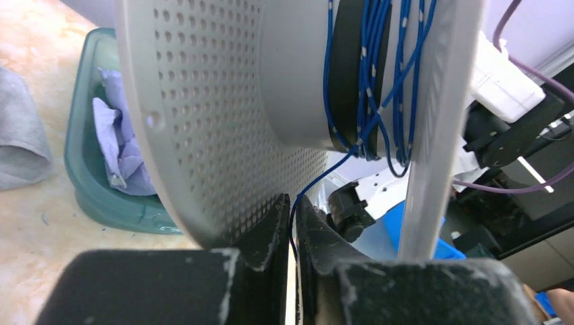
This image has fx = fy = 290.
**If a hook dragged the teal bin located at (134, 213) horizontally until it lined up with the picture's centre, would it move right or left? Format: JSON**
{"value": "right"}

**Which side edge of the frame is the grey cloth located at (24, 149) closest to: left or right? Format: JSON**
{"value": "left"}

